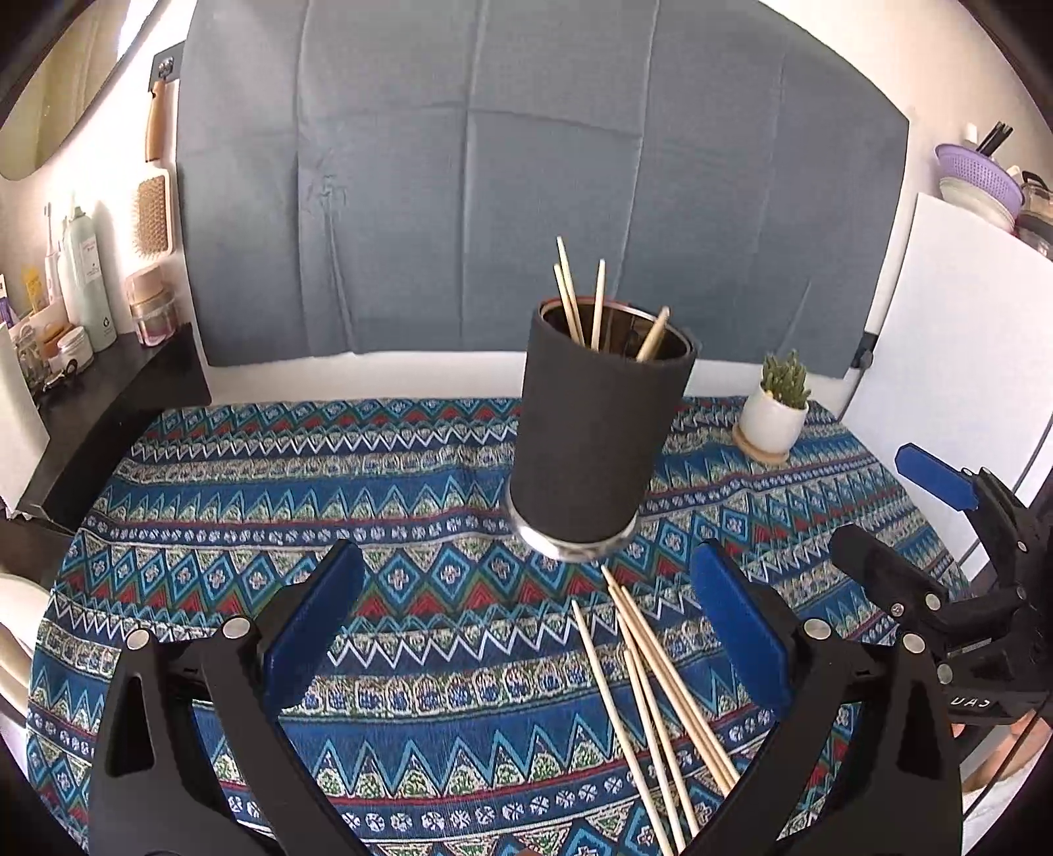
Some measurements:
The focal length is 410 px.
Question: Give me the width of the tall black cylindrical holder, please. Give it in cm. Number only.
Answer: 9.7

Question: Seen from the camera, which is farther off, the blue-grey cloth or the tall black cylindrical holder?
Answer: blue-grey cloth

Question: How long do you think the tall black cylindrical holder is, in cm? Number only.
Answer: 19.8

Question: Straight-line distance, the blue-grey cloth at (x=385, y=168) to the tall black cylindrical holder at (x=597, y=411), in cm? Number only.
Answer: 37.2

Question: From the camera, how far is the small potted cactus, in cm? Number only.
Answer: 39.6

